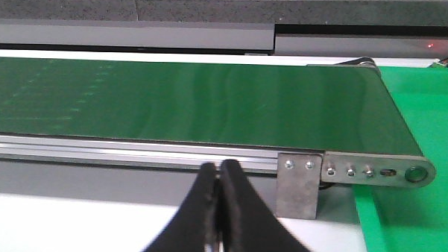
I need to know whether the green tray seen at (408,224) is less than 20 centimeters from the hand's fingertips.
no
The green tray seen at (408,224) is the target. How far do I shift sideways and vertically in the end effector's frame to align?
15.3 centimeters to the right; 13.9 centimeters down
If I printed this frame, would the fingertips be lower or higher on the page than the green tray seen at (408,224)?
higher
